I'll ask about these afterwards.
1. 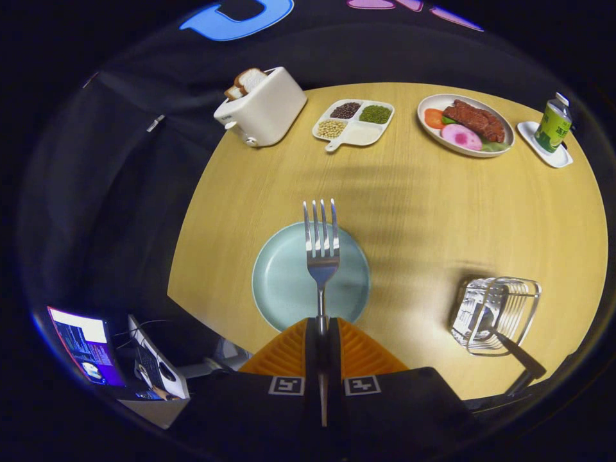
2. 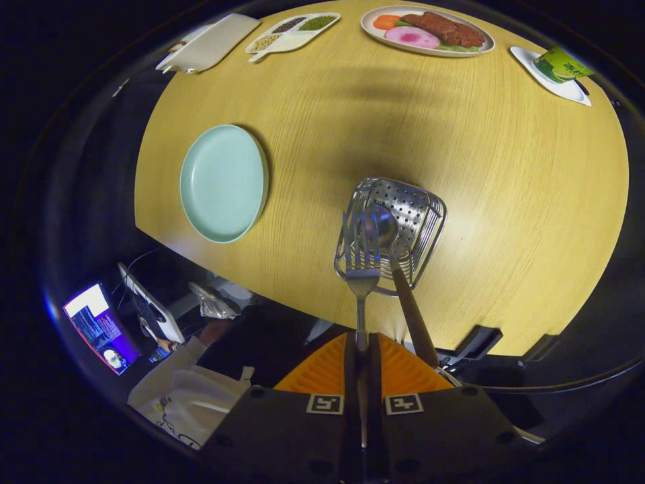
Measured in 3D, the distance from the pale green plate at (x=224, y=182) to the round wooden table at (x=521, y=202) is 42.6 cm.
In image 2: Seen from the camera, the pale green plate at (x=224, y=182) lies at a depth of 32.5 cm.
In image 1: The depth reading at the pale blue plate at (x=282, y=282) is 34.5 cm.
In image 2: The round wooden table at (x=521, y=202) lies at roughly 18.2 cm from the camera.
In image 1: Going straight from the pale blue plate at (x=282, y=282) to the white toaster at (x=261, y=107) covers 41.1 cm.
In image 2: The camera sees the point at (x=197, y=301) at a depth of 101.0 cm.
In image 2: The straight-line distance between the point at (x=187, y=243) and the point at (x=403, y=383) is 49.1 cm.
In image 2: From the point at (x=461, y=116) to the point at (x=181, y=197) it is 45.5 cm.
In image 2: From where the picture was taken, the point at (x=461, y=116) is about 18.1 cm away.
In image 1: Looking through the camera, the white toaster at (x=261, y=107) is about 37.2 cm away.
